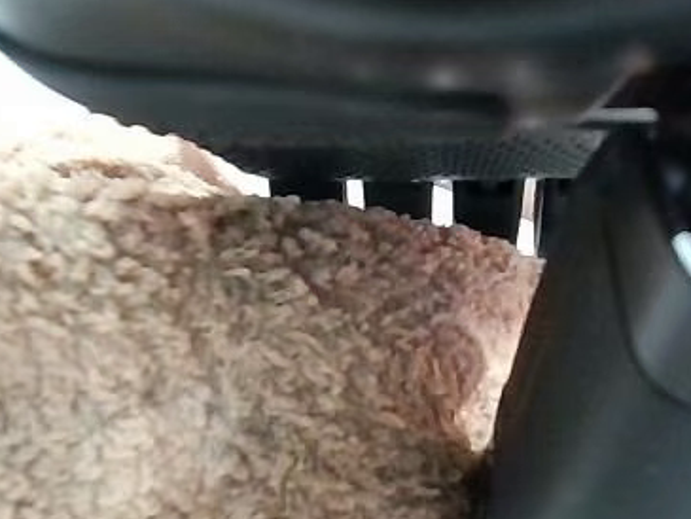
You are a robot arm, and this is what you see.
<question>Has the spot at pixel (493, 304) got more than 1 in of space between it and the camera? Answer in JSON.</question>
<answer>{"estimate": true}</answer>
<question>How far would I have to move to get from the spot at pixel (659, 497) to the spot at pixel (493, 304) in a straight line in inches? Answer in JSON.</question>
<answer>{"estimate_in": 1.4}</answer>
<question>What's the camera's distance to the spot at pixel (2, 343) in inches? Answer in JSON.</question>
<answer>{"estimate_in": 3.3}</answer>
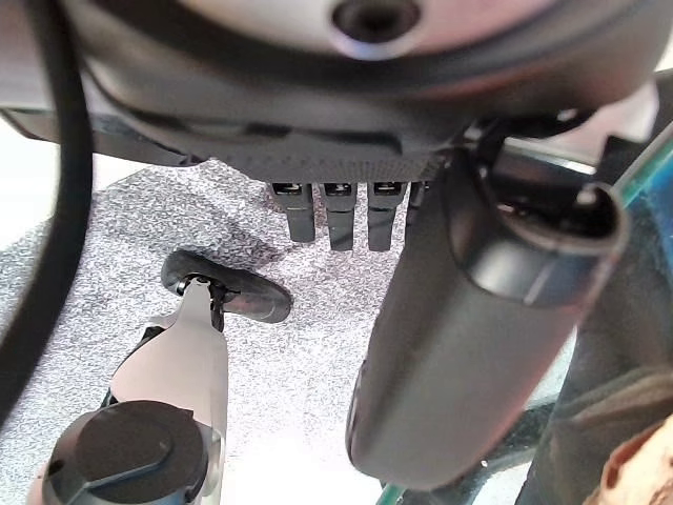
<question>Has the spot at pixel (441, 476) got more than 2 in of space between it and the camera? Answer in JSON.</question>
<answer>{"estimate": true}</answer>
<question>How far would I have to move to get from the spot at pixel (8, 213) to the spot at pixel (378, 96) in a straight line in inches? Answer in JSON.</question>
<answer>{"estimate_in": 25.0}</answer>
<question>What's the camera's distance to the spot at pixel (311, 222) in inches? Answer in JSON.</question>
<answer>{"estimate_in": 6.4}</answer>
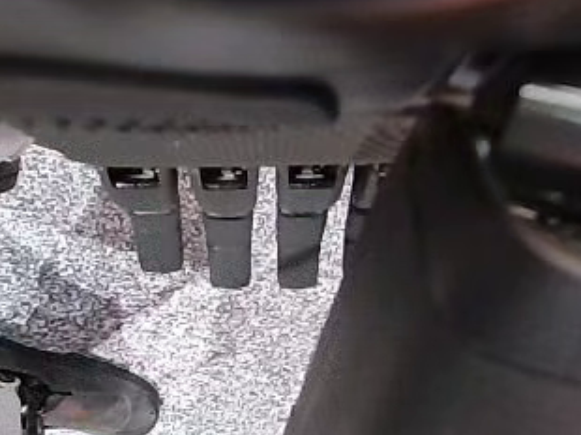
<question>Has the spot at pixel (223, 229) got more than 11 in of space between it and the camera? Answer in JSON.</question>
<answer>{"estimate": false}</answer>
<question>How far would I have to move to get from the spot at pixel (261, 404) to the spot at pixel (357, 276) in a straight line in inches? Answer in JSON.</question>
<answer>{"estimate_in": 20.9}</answer>
<question>What's the camera's distance to the spot at pixel (261, 404) in inches? Answer in JSON.</question>
<answer>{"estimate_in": 22.2}</answer>
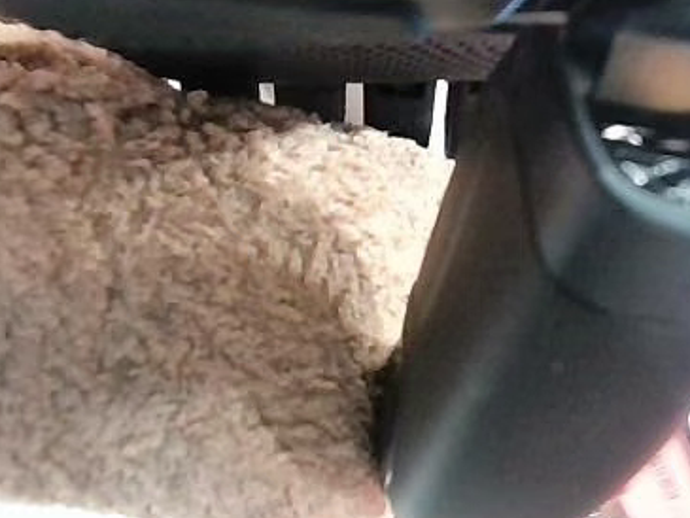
<question>Has the spot at pixel (72, 339) got more than 5 in of space between it and the camera? Answer in JSON.</question>
<answer>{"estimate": false}</answer>
<question>How far would I have to move to get from the spot at pixel (537, 150) to the spot at pixel (241, 445) in a straight line in inches? Answer in JSON.</question>
<answer>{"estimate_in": 2.6}</answer>
<question>What's the camera's distance to the spot at pixel (259, 278) in inches? Answer in JSON.</question>
<answer>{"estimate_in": 3.6}</answer>
